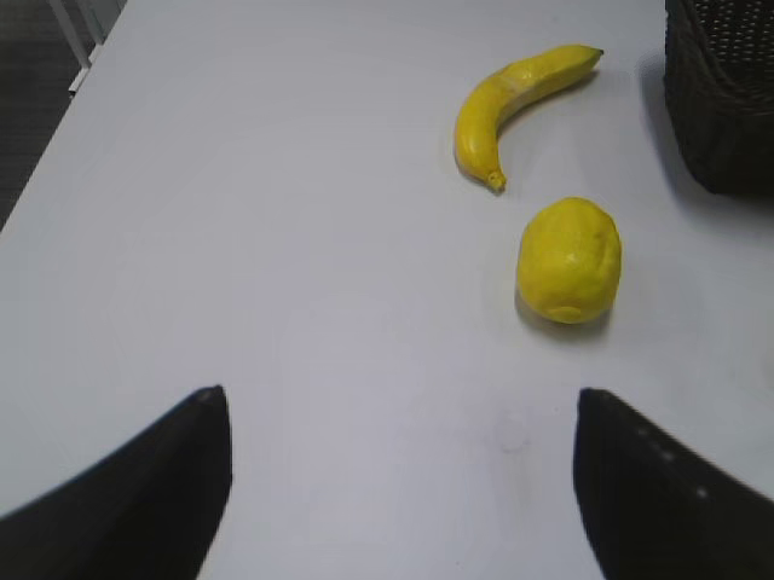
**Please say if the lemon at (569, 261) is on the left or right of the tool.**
Right.

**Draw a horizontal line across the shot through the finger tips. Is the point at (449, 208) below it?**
No.

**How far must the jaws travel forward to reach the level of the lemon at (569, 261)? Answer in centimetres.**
23.8 cm.

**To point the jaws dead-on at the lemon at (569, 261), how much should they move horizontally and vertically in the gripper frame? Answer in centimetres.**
10.4 cm right and 4.7 cm down.

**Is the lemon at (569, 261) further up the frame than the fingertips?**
Yes.

